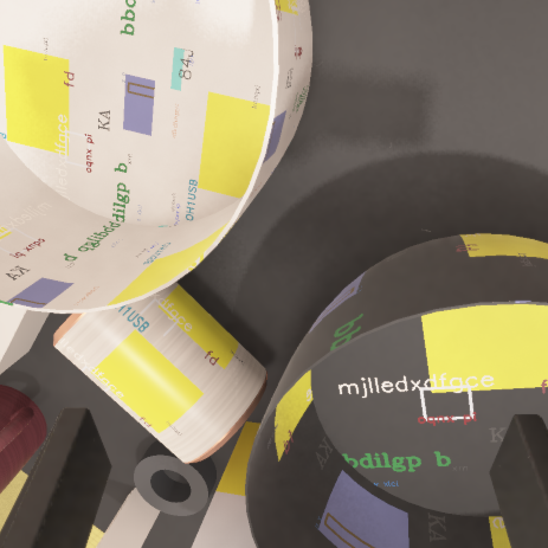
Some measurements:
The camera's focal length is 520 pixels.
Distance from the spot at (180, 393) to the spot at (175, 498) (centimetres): 15.8
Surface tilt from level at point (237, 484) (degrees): 90
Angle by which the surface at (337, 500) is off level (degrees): 80
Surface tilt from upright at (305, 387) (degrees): 16
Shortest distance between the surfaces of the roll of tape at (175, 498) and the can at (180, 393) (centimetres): 4.2
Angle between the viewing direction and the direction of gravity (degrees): 28
